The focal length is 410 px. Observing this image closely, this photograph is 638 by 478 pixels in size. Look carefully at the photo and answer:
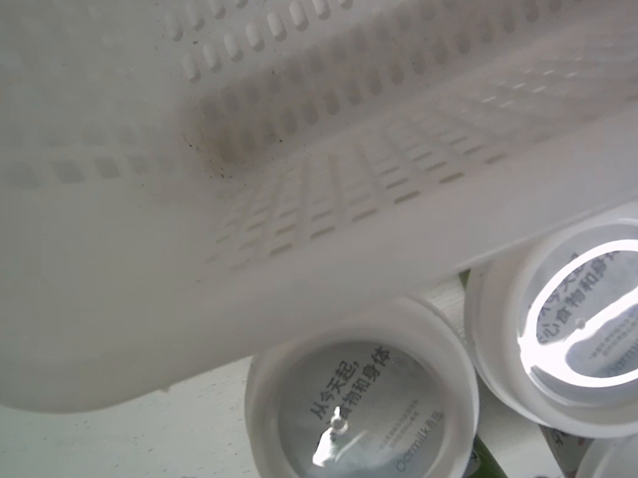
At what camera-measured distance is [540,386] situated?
10.7 centimetres

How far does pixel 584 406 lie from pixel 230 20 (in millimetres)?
180

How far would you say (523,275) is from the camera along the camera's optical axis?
0.332 ft

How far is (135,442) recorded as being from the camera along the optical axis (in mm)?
206

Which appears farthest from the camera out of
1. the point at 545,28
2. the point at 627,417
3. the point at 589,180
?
the point at 545,28

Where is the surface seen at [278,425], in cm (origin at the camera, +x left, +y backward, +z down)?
(1.1, -11.9, 5.2)

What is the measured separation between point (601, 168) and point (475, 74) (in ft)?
0.347

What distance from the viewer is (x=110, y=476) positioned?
21.0cm

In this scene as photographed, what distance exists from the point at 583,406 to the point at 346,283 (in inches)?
3.34

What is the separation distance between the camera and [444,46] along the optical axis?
0.164 metres

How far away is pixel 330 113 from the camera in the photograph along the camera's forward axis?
6.76 inches

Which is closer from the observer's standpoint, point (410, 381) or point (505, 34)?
point (410, 381)

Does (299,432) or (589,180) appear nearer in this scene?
(589,180)

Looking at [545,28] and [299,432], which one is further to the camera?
[545,28]

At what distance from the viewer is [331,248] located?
0.263ft

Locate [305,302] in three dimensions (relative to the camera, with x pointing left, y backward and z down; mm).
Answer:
(2, -81, 12)

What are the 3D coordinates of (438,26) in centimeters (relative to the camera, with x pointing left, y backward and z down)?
(-4.8, -16.3, -7.8)

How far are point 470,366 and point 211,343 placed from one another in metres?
0.075

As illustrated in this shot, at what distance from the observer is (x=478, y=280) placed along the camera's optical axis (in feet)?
0.369

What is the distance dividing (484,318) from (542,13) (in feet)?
0.404

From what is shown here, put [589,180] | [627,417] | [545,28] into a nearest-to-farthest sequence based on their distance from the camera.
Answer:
[589,180] < [627,417] < [545,28]

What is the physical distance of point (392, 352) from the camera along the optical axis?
0.376 ft

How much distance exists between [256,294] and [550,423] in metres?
0.089
